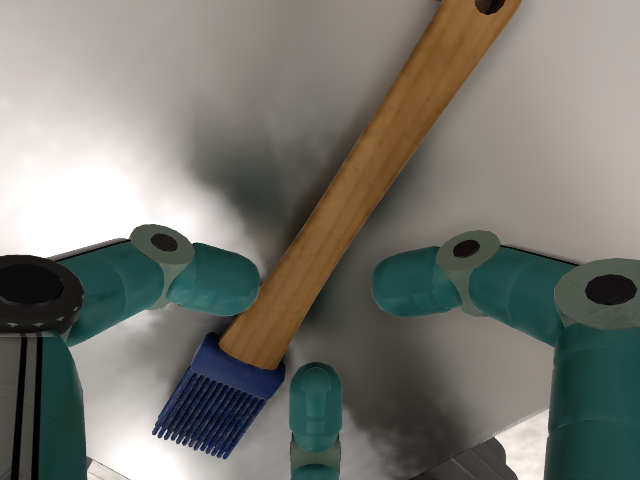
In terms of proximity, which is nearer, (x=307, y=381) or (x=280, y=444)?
(x=307, y=381)

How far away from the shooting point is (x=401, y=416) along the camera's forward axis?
180 millimetres

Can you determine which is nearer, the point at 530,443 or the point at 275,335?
the point at 275,335

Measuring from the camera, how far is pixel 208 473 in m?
0.198

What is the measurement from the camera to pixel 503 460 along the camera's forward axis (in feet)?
2.117

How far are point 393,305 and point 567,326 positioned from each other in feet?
0.147

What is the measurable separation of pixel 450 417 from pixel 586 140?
0.426ft

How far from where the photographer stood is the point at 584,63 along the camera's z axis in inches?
4.46

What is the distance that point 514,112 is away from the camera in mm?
119

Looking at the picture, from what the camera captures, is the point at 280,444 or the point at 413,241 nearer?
the point at 413,241

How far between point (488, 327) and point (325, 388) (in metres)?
0.074

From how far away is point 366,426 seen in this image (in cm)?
18.3

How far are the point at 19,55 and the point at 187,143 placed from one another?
5.0 cm

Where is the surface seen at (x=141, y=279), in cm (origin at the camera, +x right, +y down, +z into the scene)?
(-4.0, 0.9, 8.7)

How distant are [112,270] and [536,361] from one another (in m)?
0.166

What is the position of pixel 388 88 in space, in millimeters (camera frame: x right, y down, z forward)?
(20, -45, 116)

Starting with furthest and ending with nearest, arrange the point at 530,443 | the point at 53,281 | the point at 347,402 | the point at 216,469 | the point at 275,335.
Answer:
the point at 530,443 → the point at 216,469 → the point at 347,402 → the point at 275,335 → the point at 53,281

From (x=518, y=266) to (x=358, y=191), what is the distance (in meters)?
0.052

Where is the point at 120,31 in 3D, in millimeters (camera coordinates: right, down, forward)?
(-55, -58, 108)

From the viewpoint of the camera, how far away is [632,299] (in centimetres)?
6.4

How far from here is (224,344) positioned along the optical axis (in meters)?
0.148

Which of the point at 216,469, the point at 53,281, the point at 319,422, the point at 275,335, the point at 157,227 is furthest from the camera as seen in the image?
the point at 216,469

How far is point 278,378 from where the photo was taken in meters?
0.154
